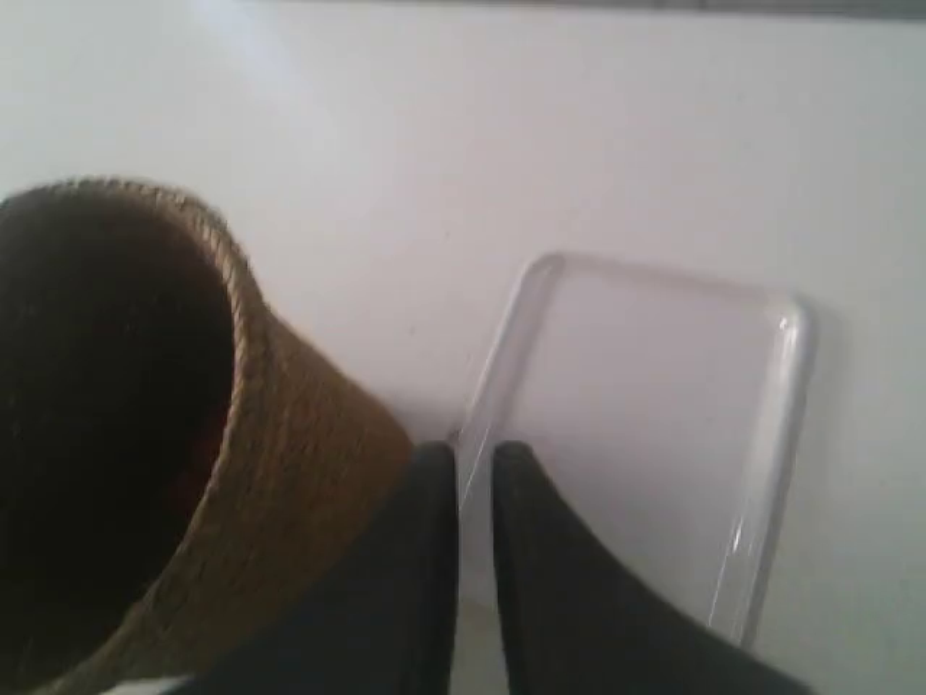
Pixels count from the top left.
Q: If I wanted my jaws lined up with the tray at column 651, row 407, how far would I slide sideways?
A) right: 13.0 cm
B) left: 13.0 cm
A: A) right: 13.0 cm
Q: Find the depth of the tray at column 651, row 407.
A) 91.5 cm
B) 47.2 cm
A: B) 47.2 cm
